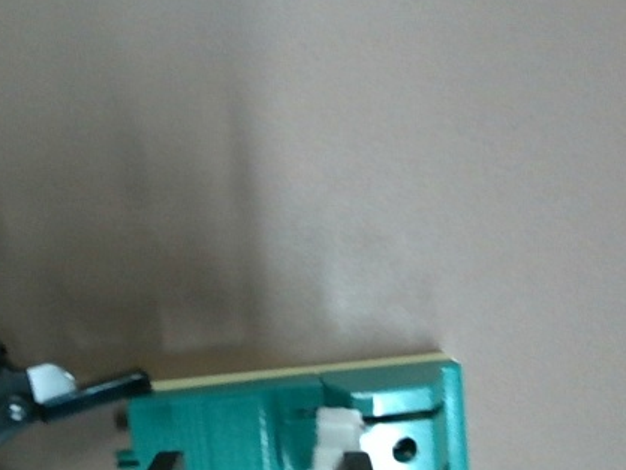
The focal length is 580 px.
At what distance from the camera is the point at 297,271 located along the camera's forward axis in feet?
0.743

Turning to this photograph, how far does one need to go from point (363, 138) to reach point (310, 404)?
10.4cm

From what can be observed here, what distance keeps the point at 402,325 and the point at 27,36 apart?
18.0 centimetres

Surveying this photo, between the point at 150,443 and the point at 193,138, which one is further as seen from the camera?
the point at 193,138

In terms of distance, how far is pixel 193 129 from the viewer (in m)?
0.224

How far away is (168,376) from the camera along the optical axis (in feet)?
0.721

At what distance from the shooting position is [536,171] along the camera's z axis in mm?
238

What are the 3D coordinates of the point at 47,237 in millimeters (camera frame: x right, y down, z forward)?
(-101, 1, 217)

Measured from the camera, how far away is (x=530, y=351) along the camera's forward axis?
0.773ft

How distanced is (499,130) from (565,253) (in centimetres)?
5.7

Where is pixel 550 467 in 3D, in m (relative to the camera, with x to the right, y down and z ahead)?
(0.099, 0.097, 0.235)

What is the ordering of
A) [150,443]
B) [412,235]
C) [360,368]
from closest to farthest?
[150,443] → [360,368] → [412,235]

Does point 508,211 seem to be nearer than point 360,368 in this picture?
No

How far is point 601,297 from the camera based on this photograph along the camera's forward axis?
0.785 feet

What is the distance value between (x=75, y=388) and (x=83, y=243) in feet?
0.183

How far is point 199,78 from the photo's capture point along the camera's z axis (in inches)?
8.85

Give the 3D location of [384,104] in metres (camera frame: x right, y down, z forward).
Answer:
(0.028, -0.051, 0.232)

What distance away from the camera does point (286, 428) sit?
0.194 meters

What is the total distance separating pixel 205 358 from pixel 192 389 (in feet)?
0.071

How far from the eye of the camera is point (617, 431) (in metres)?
0.239

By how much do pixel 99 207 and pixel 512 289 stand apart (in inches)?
6.53

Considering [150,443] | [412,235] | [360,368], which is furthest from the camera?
[412,235]

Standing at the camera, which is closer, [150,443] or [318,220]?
[150,443]
